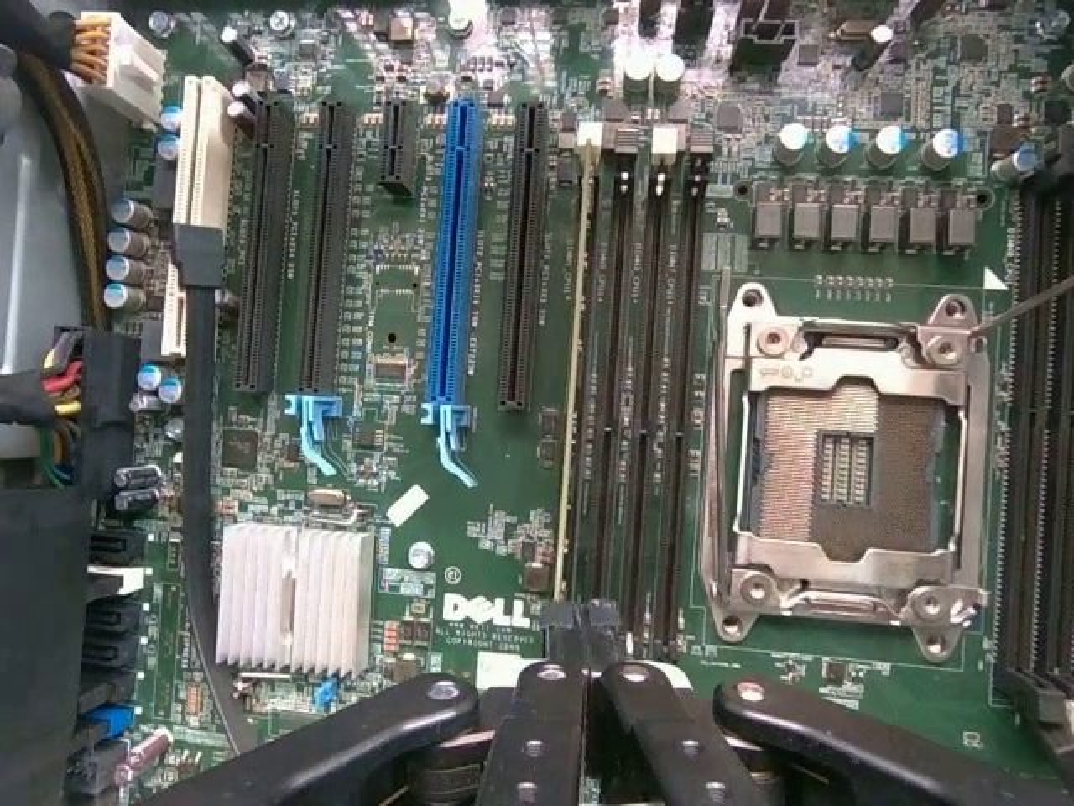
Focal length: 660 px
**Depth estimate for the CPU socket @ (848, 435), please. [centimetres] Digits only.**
18.5

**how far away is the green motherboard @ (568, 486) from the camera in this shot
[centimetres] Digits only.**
19.3

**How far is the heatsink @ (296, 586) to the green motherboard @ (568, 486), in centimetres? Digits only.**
8.5

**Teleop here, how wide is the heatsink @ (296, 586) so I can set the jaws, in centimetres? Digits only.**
4.5

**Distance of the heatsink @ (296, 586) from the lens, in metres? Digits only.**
0.193

